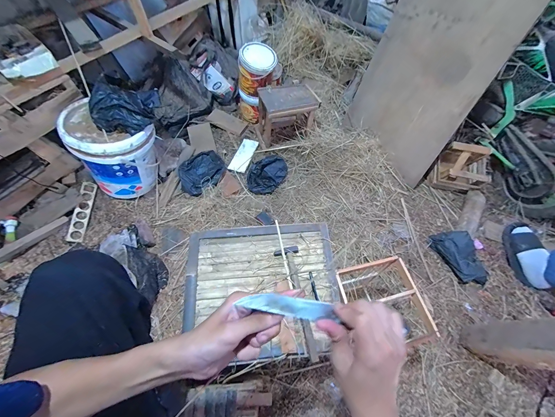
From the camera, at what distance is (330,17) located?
153.3 cm

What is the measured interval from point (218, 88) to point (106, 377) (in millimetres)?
1507

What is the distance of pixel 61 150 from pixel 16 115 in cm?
21.6

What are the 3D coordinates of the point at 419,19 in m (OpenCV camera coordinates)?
(0.598, -0.791, 1.022)

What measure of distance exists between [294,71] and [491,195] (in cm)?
135.6

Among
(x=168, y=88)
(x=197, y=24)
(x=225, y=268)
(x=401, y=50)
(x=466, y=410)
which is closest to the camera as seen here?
(x=225, y=268)

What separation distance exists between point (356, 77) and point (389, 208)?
0.866 meters

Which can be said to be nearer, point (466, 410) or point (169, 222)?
point (466, 410)

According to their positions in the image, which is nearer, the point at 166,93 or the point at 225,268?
the point at 225,268

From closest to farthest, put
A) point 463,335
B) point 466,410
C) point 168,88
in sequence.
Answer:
point 466,410, point 463,335, point 168,88

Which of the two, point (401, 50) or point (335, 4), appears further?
point (335, 4)

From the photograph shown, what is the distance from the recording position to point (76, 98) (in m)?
0.930

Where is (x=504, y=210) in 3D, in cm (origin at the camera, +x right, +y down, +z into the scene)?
(117.0, 0.9, 125.9)

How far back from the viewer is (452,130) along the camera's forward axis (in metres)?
1.105

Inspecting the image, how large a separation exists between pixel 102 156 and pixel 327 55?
1.407 meters

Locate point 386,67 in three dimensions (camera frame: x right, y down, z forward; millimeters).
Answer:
(513, -661, 1148)

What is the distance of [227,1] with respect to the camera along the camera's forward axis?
1435 millimetres

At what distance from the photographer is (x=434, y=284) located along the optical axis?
3.349 feet

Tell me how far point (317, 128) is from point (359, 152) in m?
0.263

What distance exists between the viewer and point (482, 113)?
1297mm

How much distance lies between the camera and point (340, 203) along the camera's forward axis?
1.209 m

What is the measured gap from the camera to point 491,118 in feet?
4.106

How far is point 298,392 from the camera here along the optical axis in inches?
32.26
